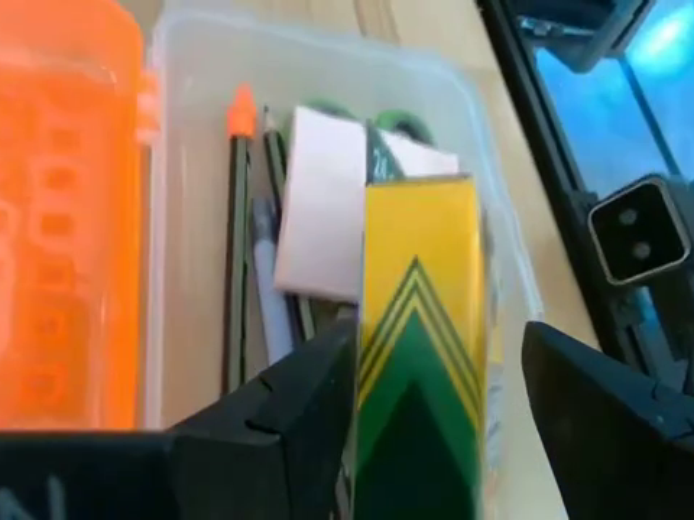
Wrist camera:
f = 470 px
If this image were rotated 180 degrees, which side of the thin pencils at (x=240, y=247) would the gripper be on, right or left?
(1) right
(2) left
2
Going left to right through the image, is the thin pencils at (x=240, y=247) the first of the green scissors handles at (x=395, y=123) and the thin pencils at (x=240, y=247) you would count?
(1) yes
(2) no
1
